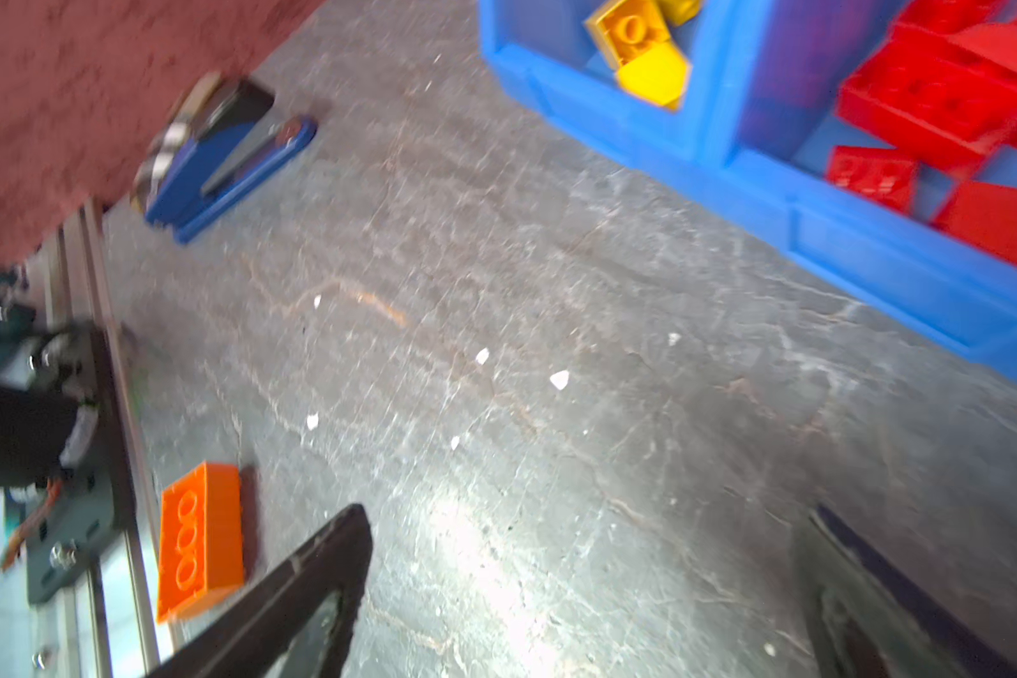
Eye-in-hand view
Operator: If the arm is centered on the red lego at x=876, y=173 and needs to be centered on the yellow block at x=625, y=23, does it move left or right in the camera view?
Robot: Left
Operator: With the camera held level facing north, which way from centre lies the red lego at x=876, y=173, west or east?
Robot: East
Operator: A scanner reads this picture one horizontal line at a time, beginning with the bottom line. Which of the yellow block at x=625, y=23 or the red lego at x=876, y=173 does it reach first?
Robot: The red lego
